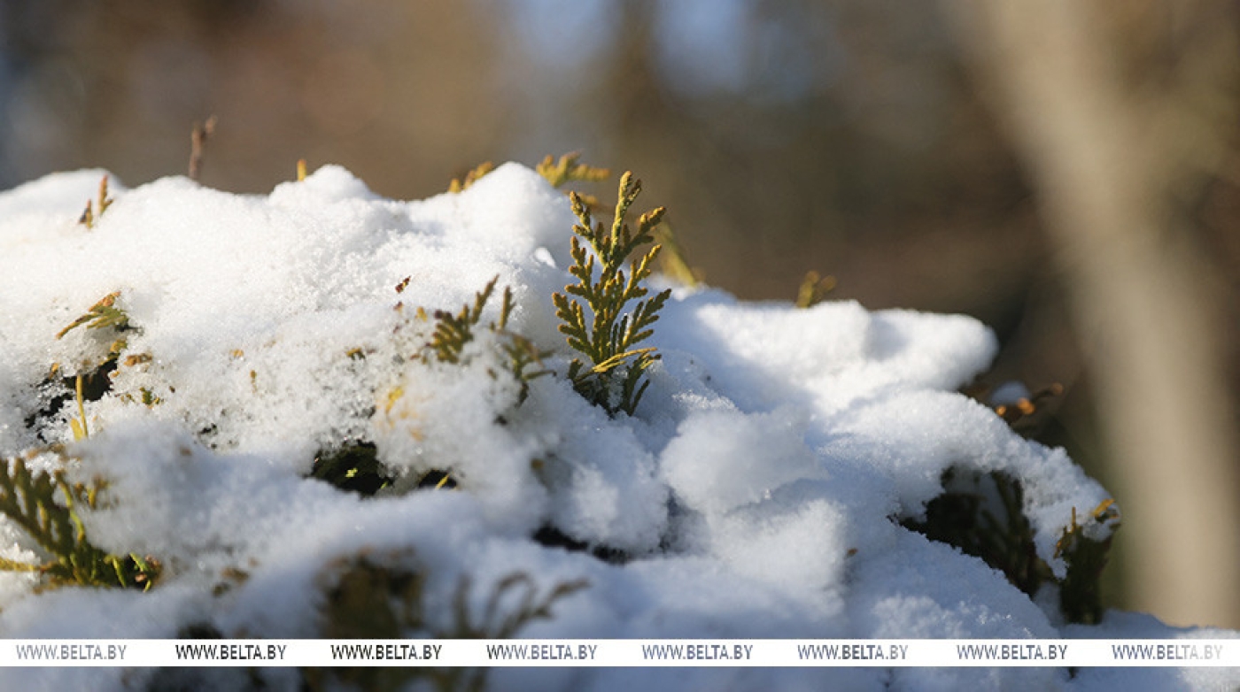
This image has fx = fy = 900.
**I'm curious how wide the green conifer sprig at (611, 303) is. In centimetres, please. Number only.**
2.8

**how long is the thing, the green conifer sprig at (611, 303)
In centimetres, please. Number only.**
6.0

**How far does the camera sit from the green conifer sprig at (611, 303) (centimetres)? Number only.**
22.0

